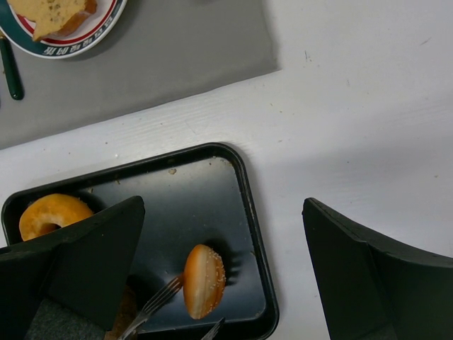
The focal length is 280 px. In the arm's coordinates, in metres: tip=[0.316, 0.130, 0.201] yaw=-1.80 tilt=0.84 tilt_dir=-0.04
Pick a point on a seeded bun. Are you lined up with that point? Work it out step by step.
Seeded bun: pixel (204, 280)
Spot straight below the gripper: (261, 177)
Gap right in the image ≈ -0.055 m
Gap up in the image ≈ -0.111 m
Image right, in the arm's axes = (cos(yaw), sin(yaw)) = (cos(-1.80), sin(-1.80)) = (-0.227, -0.974)
Image up, in the arm's axes = (-sin(yaw), cos(yaw)) = (0.974, -0.227)
Move = gap right · image right + gap up · image up = -0.055 · (-0.227, -0.974) + (-0.111) · (0.974, -0.227) = (-0.096, 0.079) m
Target = tip + move = (0.316, 0.130) + (-0.096, 0.079) = (0.220, 0.209) m
Distance to move = √((-0.096)² + 0.079²) = 0.124 m
Lined up (within 0.02 m)? 0.124 ≥ 0.02, so no
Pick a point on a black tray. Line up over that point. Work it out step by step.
Black tray: pixel (244, 184)
Spot straight below the gripper: (261, 177)
Gap right in the image ≈ -0.016 m
Gap up in the image ≈ -0.007 m
Image right, in the arm's axes = (cos(yaw), sin(yaw)) = (cos(-1.80), sin(-1.80)) = (-0.227, -0.974)
Image up, in the arm's axes = (-sin(yaw), cos(yaw)) = (0.974, -0.227)
Move = gap right · image right + gap up · image up = -0.016 · (-0.227, -0.974) + (-0.007) · (0.974, -0.227) = (-0.003, 0.017) m
Target = tip + move = (0.316, 0.130) + (-0.003, 0.017) = (0.313, 0.147) m
Distance to move = √((-0.003)² + 0.017²) = 0.017 m
Lined up before the move (within 0.02 m)? 0.017 < 0.02, so yes
